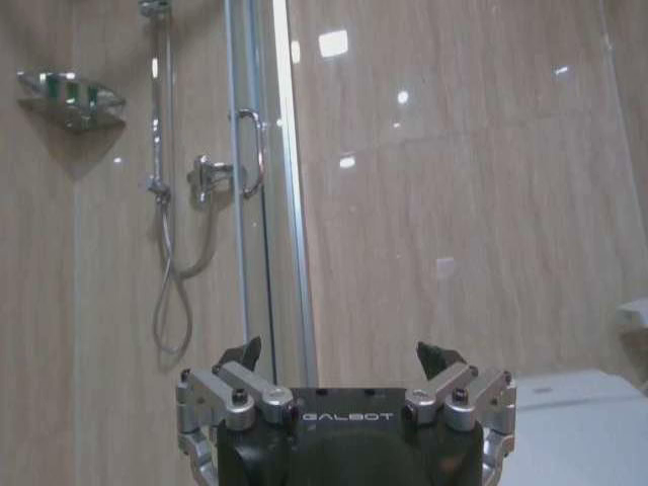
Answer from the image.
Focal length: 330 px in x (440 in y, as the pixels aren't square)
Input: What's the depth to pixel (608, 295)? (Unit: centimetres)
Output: about 83.0 cm
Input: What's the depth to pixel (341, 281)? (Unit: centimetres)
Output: about 91.1 cm
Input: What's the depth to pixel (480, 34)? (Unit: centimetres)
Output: about 96.3 cm
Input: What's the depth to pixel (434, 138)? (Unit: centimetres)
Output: about 93.7 cm
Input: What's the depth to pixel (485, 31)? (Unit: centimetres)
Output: about 96.2 cm
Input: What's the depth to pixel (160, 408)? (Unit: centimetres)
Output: about 91.1 cm
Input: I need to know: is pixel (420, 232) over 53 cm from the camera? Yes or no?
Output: yes
